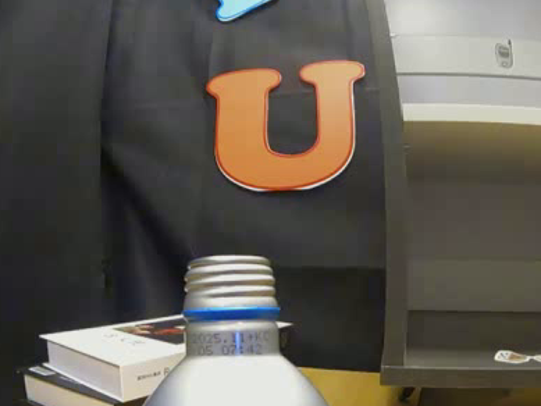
### What depth would a depth sensor at the camera report for the point at (409, 346) (millimetres)? Leave out the unit.
326

### What depth would a depth sensor at the camera report for the point at (130, 75) (millimetres)? Leave out the unit.
906

### What depth would a depth sensor at the camera report for the point at (184, 271) (millimetres)? Leave out the unit.
812

### What depth would a depth sensor at the camera report for the point at (394, 196) (millimetres)? Leave out the unit.
292

